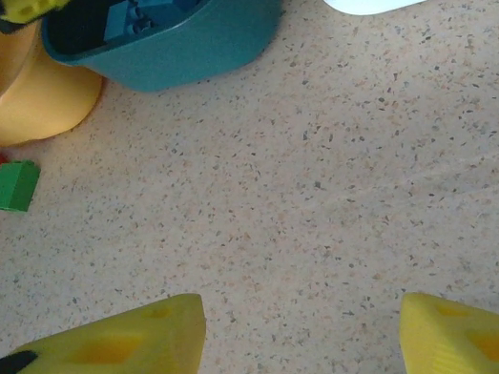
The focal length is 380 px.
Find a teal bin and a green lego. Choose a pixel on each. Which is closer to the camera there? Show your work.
Teal bin: pixel (179, 46), depth ≈ 21.8 cm
Green lego: pixel (14, 186), depth ≈ 29.9 cm
Compare the depths: 21.8 < 29.9
Closer: teal bin
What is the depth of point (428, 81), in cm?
19.9
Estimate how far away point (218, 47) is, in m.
0.225
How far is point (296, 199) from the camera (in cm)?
21.0
